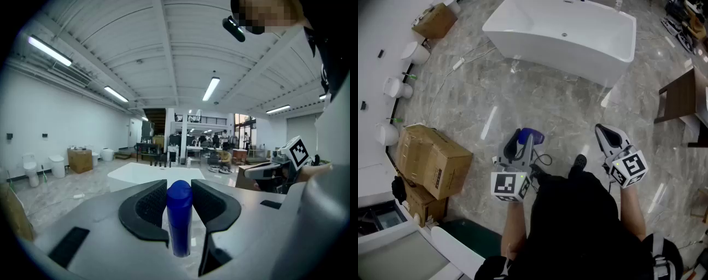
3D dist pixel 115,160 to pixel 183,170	11.0 feet
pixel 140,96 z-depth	10.5 feet
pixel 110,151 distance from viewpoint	9.9 feet
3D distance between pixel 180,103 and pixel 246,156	13.8 feet
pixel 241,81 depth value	5.5 feet
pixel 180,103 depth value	12.6 feet
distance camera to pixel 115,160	10.4 feet
